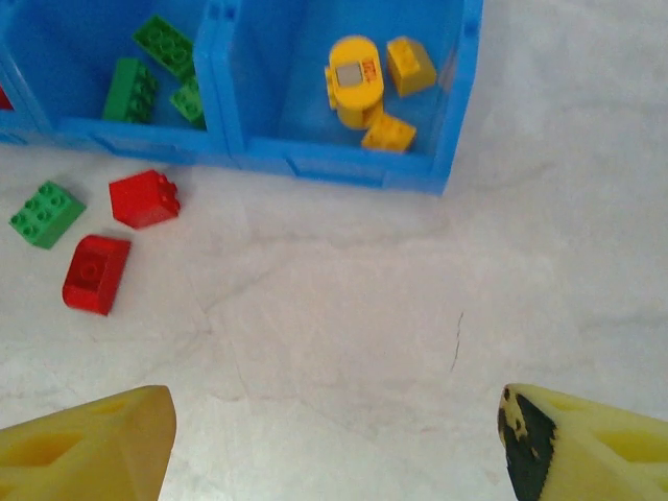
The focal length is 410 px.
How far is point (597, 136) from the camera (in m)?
0.32
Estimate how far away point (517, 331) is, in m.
0.29
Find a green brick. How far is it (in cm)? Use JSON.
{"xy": [49, 213], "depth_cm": 33.2}
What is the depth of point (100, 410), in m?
0.08
